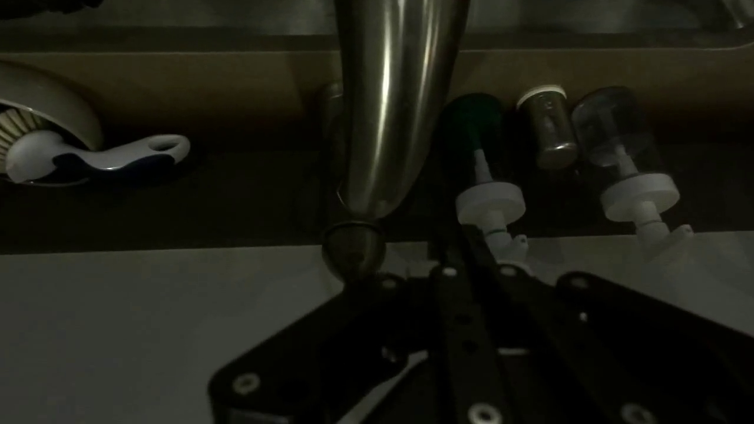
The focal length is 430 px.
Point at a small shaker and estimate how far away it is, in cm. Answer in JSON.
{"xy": [540, 105], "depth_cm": 39.8}
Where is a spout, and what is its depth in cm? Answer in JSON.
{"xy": [399, 34], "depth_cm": 14.5}
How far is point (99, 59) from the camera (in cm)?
34.6
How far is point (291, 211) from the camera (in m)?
0.445
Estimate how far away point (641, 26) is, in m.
0.394
